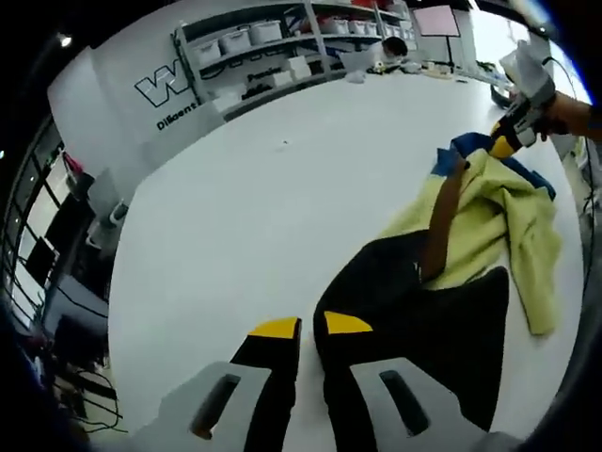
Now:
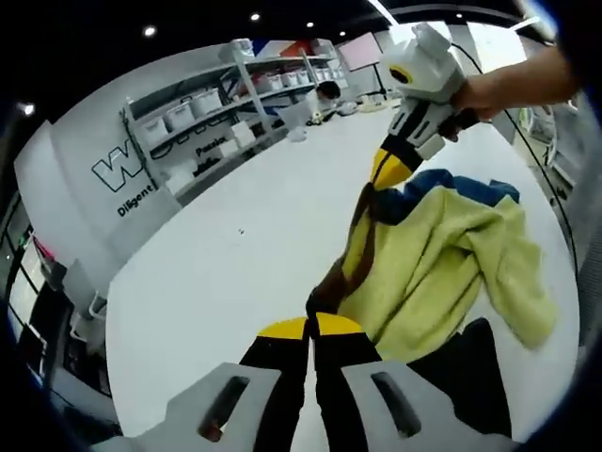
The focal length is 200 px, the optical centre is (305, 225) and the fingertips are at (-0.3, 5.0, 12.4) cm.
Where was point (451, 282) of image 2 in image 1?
[479, 229]
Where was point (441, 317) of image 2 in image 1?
[464, 256]
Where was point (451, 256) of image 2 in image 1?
[483, 207]
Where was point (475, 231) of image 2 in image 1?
[510, 193]
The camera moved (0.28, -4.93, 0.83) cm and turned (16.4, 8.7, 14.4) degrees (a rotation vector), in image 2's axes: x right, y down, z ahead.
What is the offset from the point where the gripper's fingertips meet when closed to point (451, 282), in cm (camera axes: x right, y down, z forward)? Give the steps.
In image 1: (479, 229)
Lens distortion: too large to triangulate
Depth by eye ≈ 15.5 cm
Right of the camera ≈ 14.6 cm
Down from the camera ≈ 5.7 cm
Offset = (right, down, depth) − fingertips = (14.6, 5.7, 15.5) − (-0.3, 5.0, 12.4) = (14.9, 0.7, 3.1) cm
Would the fingertips close on that exact spot? no
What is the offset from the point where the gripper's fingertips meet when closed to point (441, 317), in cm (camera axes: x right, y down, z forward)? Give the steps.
In image 1: (464, 256)
Lens distortion: too large to triangulate
Depth by eye ≈ 13.6 cm
Right of the camera ≈ 12.4 cm
Down from the camera ≈ 8.3 cm
Offset = (right, down, depth) − fingertips = (12.4, 8.3, 13.6) − (-0.3, 5.0, 12.4) = (12.7, 3.3, 1.2) cm
Would the fingertips close on that exact spot? no
